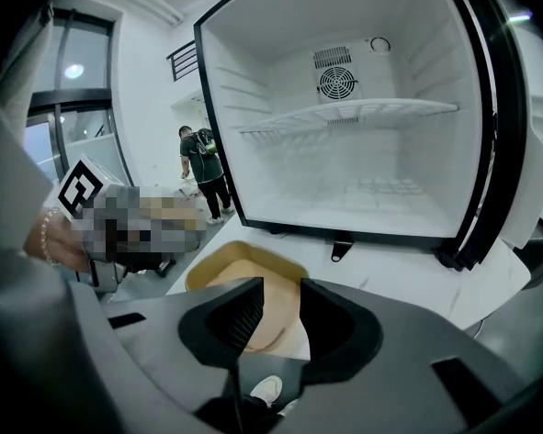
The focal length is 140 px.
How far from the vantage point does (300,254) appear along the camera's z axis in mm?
241

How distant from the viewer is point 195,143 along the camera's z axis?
1.571 meters

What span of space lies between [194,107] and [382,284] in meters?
4.378

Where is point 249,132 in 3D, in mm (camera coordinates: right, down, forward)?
(-48, -176, 262)

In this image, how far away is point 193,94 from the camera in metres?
2.052

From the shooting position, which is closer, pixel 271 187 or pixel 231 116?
pixel 231 116

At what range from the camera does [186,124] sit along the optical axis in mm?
2642

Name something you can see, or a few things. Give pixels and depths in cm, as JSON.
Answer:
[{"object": "fridge", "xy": [370, 164], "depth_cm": 28.7}, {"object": "container", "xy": [226, 270], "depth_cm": 23.3}]

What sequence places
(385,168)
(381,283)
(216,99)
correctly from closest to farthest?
(381,283) → (216,99) → (385,168)

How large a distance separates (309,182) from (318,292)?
1.127 feet

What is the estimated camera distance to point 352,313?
53mm

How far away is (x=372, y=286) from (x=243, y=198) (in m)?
0.267

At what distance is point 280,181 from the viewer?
0.382 m

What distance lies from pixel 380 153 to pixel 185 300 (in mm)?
415

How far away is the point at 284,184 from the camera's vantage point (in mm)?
392

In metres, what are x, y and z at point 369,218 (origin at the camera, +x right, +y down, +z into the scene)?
(0.154, 0.004, 0.189)

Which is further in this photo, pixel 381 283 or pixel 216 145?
pixel 216 145

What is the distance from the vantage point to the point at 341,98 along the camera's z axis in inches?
9.33
